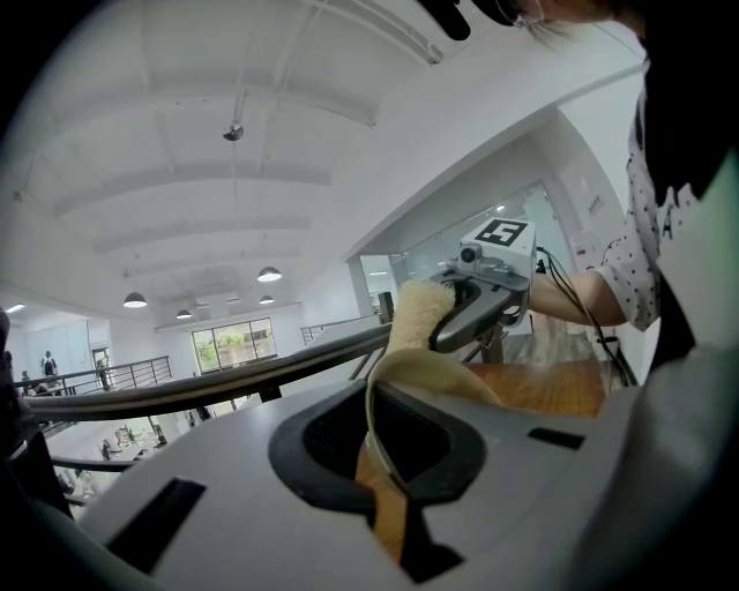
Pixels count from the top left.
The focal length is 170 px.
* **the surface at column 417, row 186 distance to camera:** 67.4 in
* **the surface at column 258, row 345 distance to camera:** 227.8 in
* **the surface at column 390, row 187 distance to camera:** 79.9 in
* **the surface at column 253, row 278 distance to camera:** 218.6 in
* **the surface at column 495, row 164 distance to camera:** 78.7 in
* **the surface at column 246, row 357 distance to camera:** 221.4 in
